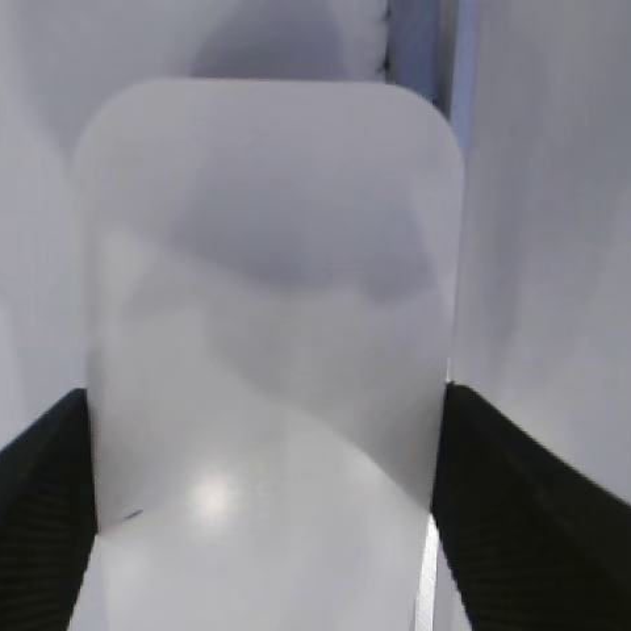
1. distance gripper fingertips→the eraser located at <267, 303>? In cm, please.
2.8
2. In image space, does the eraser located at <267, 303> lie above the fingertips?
yes
